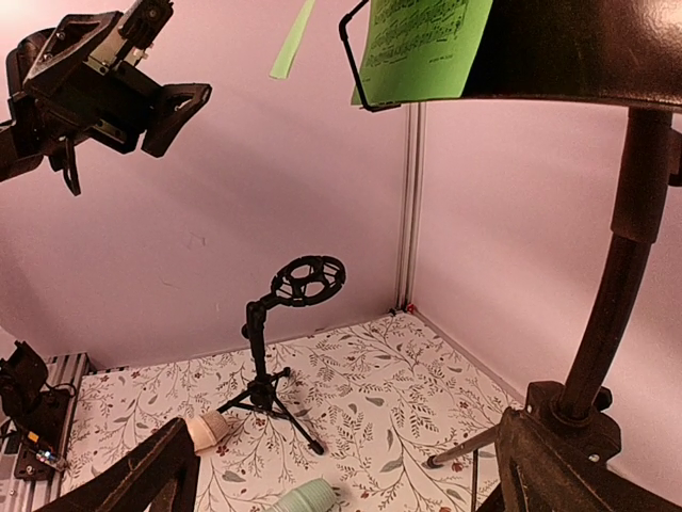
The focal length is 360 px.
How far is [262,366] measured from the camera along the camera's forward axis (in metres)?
0.465

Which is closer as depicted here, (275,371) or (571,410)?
(571,410)

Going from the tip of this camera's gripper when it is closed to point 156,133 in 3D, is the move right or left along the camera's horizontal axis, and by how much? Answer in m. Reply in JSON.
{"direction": "left", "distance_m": 0.154}

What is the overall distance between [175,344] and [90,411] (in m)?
0.246

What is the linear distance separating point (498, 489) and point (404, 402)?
1.326 ft

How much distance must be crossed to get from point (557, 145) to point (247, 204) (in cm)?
53.1

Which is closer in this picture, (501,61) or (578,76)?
(578,76)

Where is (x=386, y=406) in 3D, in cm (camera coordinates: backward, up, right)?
(-53.2, -23.9, 6.9)

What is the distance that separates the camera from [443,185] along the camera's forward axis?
2.261 ft

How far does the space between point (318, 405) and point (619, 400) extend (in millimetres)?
453

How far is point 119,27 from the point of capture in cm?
22.7

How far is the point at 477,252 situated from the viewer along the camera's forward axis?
62.9 centimetres

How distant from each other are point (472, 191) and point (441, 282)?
0.684 ft

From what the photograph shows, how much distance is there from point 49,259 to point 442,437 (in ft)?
2.414

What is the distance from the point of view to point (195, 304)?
0.676 m

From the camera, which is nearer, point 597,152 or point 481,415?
point 597,152

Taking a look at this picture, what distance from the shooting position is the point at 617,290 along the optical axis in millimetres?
121

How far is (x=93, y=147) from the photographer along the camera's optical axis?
0.499 m

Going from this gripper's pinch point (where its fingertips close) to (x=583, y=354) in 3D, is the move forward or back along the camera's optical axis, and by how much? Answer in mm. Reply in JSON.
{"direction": "forward", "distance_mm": 46}

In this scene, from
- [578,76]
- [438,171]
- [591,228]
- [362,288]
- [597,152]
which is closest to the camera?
[578,76]

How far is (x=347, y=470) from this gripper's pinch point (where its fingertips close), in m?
0.398

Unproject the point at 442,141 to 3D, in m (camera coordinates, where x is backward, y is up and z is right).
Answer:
(-0.674, 0.221, 0.197)

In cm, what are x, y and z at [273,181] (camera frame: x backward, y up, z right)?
(-65.8, 13.4, -12.8)

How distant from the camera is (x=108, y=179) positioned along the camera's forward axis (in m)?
0.530

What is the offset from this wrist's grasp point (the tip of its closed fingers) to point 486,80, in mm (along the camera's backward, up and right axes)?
(-33, 122, 56)

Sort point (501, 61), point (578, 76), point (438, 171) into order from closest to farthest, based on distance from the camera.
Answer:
point (578, 76), point (501, 61), point (438, 171)

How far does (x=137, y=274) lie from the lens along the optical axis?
607mm
